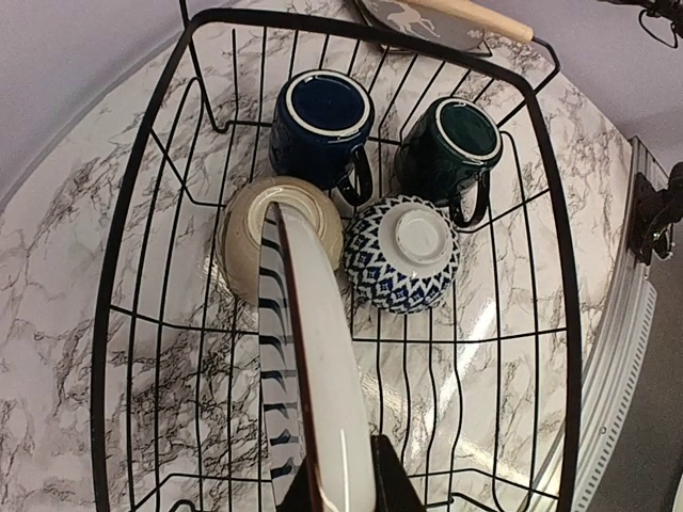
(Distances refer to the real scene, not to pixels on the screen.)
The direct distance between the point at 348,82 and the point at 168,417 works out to 340 millimeters.
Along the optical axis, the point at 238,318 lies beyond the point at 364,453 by 258 millimeters.
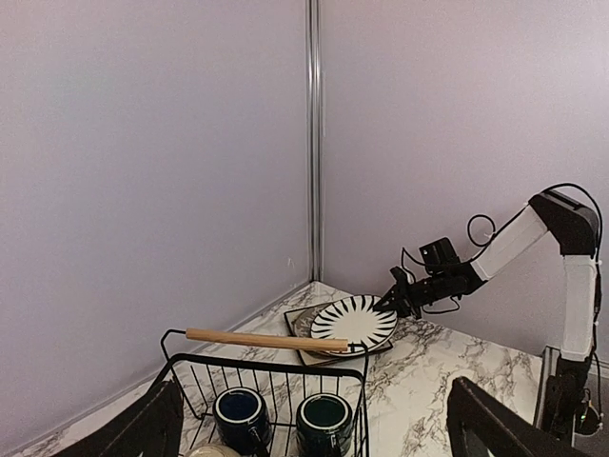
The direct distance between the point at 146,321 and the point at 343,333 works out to 431 millimeters.
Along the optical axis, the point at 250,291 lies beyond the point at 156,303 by 224 millimeters.
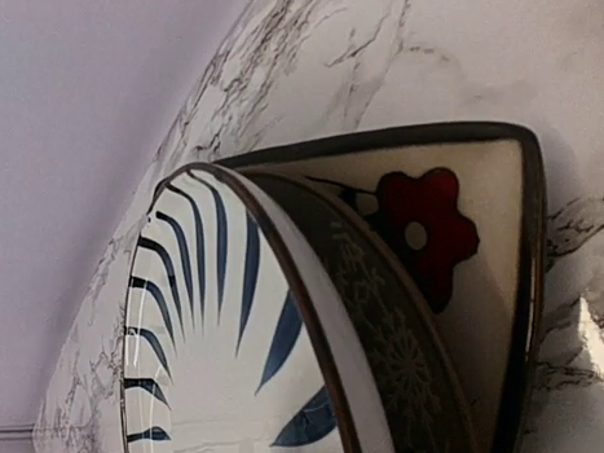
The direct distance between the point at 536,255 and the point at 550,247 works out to 22 millimeters.
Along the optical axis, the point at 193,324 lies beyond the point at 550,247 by 58 millimeters.
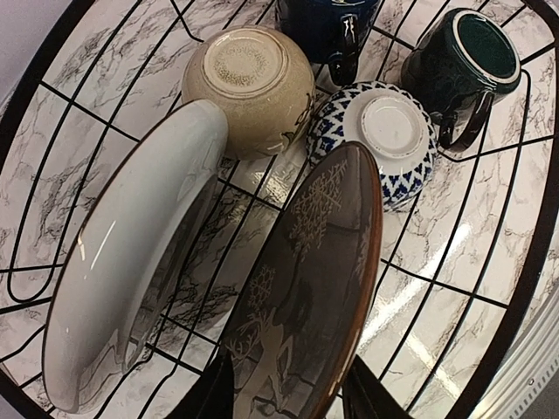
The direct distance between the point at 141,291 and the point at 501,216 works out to 351 millimeters.
